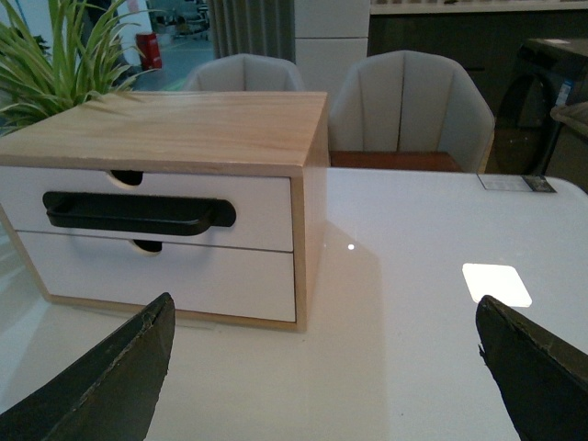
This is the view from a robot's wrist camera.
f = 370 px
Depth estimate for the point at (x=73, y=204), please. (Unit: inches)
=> 14.0 in
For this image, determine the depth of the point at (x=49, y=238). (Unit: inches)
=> 15.9 in
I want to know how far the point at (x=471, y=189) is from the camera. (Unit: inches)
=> 28.8 in
